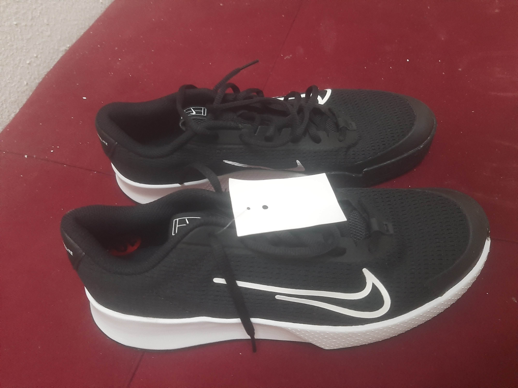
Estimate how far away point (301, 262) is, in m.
0.238
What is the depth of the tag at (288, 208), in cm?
25.8
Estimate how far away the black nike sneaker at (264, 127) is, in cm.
35.9
